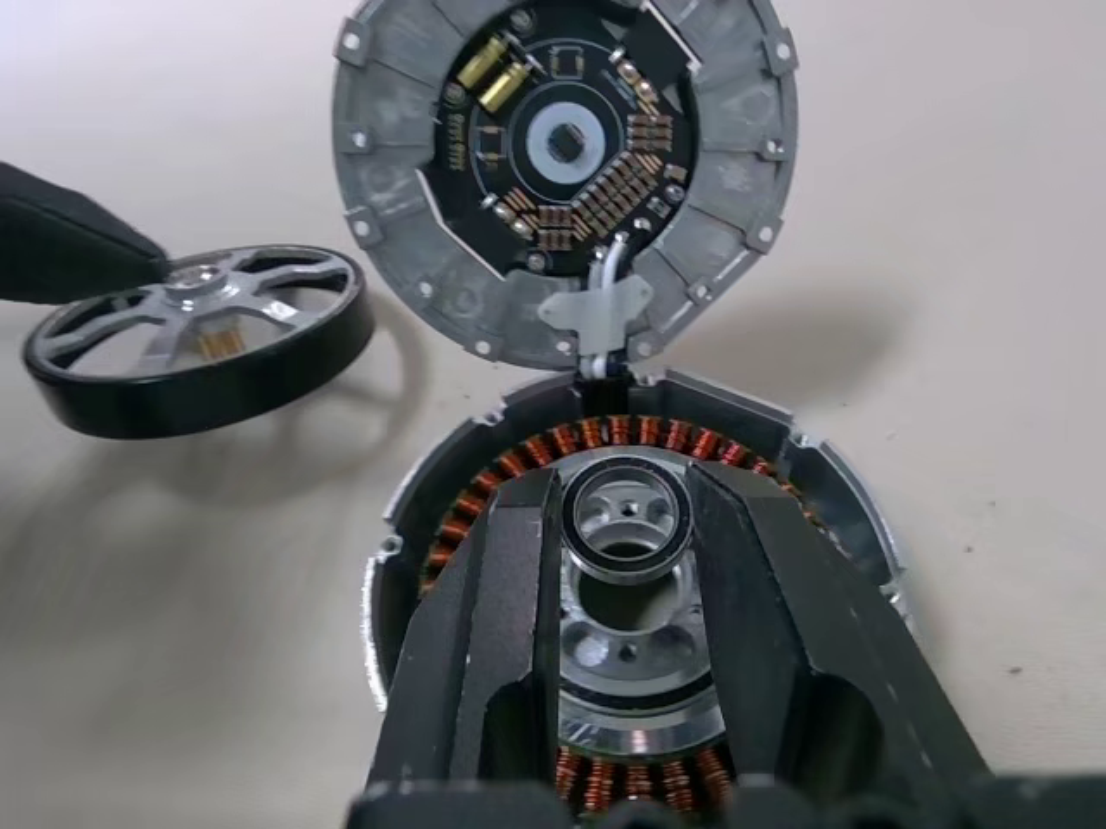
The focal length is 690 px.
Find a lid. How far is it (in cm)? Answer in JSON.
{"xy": [565, 171], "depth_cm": 14.3}
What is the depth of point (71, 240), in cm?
13.3
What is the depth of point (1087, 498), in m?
0.156
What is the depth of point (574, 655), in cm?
11.8
